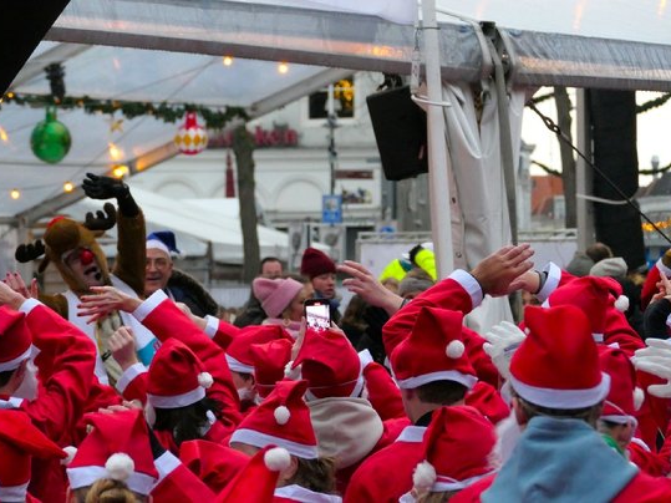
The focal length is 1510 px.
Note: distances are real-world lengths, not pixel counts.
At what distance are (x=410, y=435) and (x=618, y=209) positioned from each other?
30.8 ft

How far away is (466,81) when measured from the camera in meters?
8.05

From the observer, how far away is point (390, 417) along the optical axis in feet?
18.7

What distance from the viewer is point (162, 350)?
15.8 ft

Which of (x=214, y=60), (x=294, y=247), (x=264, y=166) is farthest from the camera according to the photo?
(x=264, y=166)

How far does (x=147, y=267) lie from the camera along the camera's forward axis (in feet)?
26.1

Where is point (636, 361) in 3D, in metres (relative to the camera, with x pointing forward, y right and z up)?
(4.20, 0.84, -0.31)

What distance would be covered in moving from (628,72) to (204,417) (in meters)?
4.30

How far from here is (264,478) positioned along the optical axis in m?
3.73

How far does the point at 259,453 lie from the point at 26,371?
161cm

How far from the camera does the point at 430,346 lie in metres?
4.41

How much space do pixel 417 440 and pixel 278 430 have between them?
0.41 meters

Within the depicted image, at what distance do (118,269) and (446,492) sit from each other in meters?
3.73

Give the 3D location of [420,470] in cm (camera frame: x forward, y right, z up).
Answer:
(379, 21, -55)

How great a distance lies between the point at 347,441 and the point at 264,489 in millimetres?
1151

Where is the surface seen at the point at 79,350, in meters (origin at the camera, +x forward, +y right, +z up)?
(5.34, -0.91, -0.35)

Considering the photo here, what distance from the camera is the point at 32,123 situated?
16.1 m

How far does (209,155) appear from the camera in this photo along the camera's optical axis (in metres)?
55.8

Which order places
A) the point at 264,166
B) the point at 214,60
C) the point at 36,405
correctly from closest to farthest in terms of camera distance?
1. the point at 36,405
2. the point at 214,60
3. the point at 264,166

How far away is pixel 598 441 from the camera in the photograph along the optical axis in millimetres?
2949

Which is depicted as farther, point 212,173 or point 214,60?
point 212,173

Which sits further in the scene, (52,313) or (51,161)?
(51,161)

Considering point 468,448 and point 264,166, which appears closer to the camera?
point 468,448
